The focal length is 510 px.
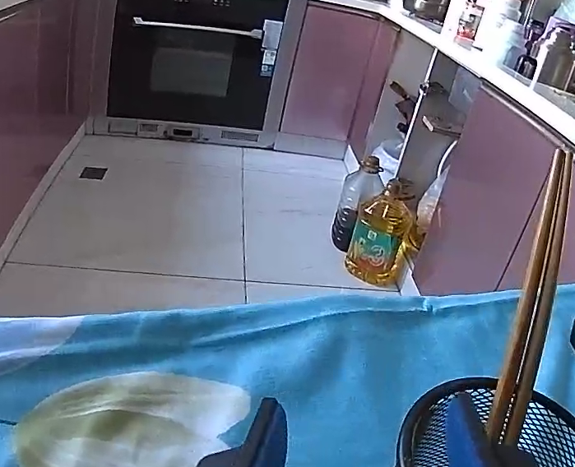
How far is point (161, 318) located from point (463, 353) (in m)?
0.214

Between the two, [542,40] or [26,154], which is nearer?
[542,40]

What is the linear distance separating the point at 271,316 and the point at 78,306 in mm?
1174

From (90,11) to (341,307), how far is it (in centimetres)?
209.6

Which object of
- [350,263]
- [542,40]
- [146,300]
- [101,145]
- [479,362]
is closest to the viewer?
[479,362]

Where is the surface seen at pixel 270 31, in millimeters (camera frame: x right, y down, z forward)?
(-97, -887, 2110)

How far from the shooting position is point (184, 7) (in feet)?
6.640

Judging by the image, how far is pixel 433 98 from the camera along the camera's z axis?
1.590 meters

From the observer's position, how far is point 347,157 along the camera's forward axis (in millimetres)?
2435

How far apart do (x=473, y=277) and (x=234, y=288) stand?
71.5cm

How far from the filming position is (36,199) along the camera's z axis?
1694mm

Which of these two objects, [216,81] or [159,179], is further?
[216,81]

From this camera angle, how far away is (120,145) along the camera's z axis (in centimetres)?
223.2

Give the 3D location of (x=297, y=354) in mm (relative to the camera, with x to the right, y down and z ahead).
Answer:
(5, 76, 315)

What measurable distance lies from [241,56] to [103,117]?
702mm

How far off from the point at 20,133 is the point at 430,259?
133.5 centimetres

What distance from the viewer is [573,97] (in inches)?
40.22

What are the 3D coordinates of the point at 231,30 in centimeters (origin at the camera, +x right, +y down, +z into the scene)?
(-26.5, -88.8, 209.0)

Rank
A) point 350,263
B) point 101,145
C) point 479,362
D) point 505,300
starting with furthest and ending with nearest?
point 101,145, point 350,263, point 505,300, point 479,362

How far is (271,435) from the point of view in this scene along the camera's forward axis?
0.349ft

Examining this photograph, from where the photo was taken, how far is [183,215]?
1.825 meters

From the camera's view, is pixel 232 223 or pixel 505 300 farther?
pixel 232 223

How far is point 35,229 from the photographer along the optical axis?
160.0cm
